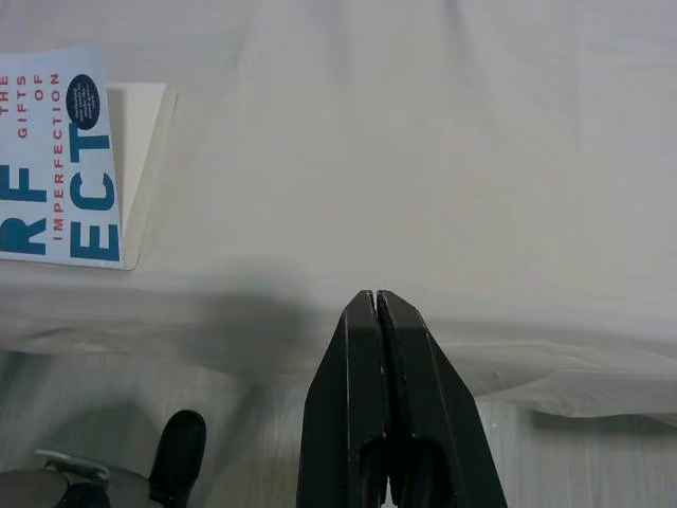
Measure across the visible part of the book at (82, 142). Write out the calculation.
Real size ≈ 14.8 cm
Opposite edges: (73, 264), (90, 48)
Size in the image = sqrt((90 - 73)^2 + (264 - 48)^2) = 217 px
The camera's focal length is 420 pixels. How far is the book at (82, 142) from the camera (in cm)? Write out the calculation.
Depth = focal length * real size / size in the image = 420 * 14.8 / 217 = 28.6 cm
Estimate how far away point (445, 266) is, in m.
0.28
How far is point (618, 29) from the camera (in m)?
0.34
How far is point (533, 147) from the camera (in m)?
0.31
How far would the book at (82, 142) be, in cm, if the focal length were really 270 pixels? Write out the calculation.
Depth = focal length * real size / size in the image = 270 * 14.8 / 217 = 18.4 cm
